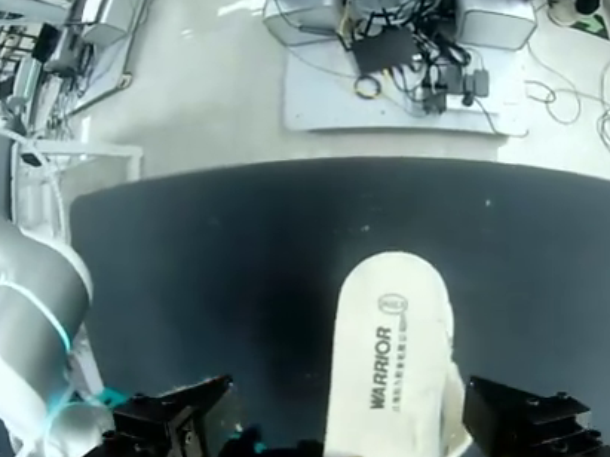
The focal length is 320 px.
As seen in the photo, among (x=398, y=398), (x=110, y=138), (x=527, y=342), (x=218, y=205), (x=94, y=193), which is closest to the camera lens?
(x=398, y=398)

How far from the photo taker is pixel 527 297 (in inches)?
10.15

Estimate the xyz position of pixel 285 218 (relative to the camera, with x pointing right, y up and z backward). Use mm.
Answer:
(-21, 11, -337)

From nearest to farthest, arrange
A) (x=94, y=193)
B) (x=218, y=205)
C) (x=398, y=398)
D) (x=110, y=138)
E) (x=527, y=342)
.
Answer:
(x=398, y=398)
(x=527, y=342)
(x=218, y=205)
(x=94, y=193)
(x=110, y=138)

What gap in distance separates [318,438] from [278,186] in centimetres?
32.6

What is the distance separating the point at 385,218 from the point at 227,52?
1205 millimetres

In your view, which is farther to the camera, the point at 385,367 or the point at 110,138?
the point at 110,138

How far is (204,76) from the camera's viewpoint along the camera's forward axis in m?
1.197

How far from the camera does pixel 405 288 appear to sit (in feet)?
0.549

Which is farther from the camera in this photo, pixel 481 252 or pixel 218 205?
pixel 218 205

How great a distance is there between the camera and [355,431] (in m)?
0.161

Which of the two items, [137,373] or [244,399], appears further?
[137,373]

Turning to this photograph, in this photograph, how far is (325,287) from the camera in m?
0.328

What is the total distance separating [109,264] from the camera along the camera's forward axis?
45.3 centimetres

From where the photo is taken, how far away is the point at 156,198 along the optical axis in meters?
0.400

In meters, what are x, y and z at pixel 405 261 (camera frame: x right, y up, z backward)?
(0.057, -0.018, -0.170)

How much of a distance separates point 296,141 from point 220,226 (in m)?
0.784

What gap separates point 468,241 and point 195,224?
0.315m

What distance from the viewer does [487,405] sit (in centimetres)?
7.1

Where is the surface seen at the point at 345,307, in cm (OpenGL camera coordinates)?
(2.3, -4.5, -17.3)

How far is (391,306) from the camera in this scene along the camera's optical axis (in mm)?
168

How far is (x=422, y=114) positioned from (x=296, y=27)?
1.571 ft

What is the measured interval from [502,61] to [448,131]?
12.69 inches
